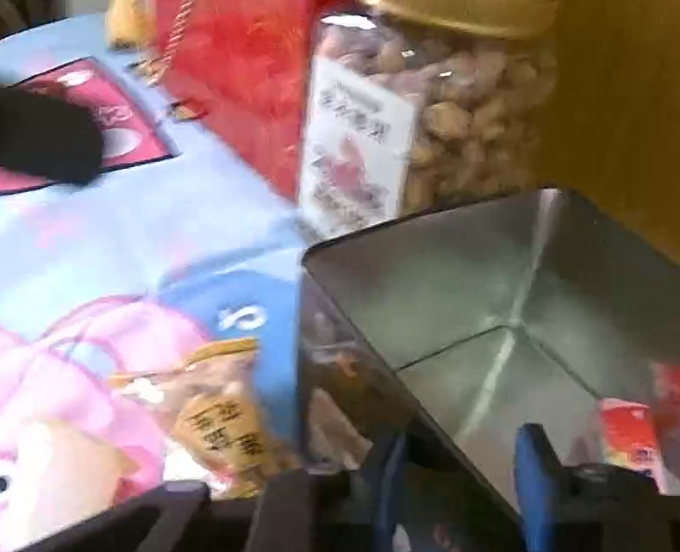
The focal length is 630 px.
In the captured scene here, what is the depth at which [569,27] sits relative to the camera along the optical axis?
0.969 ft

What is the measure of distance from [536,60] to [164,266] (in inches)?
8.13

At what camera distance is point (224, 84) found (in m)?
0.388

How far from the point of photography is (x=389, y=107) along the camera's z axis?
249mm

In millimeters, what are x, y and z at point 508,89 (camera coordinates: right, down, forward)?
(72, -82, 266)

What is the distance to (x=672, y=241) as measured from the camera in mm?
285

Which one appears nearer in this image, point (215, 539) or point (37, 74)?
point (215, 539)

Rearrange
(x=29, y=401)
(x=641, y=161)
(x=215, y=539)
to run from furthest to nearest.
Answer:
(x=641, y=161)
(x=29, y=401)
(x=215, y=539)

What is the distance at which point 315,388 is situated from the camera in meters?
0.191

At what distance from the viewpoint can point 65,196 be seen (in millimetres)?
364

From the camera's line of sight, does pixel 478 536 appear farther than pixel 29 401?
No

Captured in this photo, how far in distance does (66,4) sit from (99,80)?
299 mm

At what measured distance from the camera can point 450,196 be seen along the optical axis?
11.11 inches

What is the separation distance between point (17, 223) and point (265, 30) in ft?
0.585

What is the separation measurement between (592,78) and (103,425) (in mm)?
279

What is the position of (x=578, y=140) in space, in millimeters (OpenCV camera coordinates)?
(123, -72, 315)

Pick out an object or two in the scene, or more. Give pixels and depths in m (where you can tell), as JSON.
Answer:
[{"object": "nut jar", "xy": [439, 82], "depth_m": 0.247}, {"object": "snack packet", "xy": [215, 418]}, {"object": "open tin", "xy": [646, 341]}]

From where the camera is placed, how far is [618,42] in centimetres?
27.4
